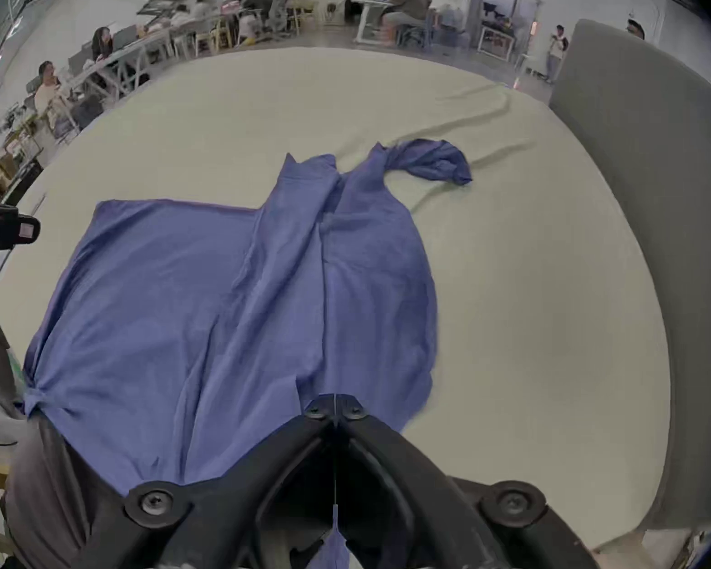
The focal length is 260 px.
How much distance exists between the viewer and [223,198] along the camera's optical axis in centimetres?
31.4

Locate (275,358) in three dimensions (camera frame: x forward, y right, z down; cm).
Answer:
(22.6, -7.4, 6.9)

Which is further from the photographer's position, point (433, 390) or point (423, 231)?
point (423, 231)

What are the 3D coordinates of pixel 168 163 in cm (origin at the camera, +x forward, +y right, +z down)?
(35.5, -33.7, -22.4)

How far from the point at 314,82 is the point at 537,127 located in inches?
25.77

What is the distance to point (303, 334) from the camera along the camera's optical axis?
0.24m

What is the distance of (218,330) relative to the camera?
229mm

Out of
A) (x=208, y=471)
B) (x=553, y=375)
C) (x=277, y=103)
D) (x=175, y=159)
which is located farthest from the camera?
(x=277, y=103)

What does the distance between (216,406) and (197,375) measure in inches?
1.43

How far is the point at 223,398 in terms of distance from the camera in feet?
0.66

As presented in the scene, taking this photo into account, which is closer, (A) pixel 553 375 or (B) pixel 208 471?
(B) pixel 208 471

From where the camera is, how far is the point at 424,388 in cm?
22.3

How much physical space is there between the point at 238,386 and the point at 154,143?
1.812 ft

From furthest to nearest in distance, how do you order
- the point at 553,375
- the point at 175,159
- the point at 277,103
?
the point at 277,103 > the point at 175,159 > the point at 553,375

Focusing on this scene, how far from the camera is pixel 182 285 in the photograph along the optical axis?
0.820ft

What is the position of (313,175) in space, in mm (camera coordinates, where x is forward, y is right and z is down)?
(332, -55, -151)

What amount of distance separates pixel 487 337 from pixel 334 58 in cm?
98.8

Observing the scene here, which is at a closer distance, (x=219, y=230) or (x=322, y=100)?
(x=219, y=230)

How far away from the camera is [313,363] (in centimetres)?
22.2

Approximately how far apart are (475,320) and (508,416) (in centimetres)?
10.9

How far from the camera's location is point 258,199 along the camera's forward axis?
1.032ft

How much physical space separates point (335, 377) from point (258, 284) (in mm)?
121

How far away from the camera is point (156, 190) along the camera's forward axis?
32.1 cm
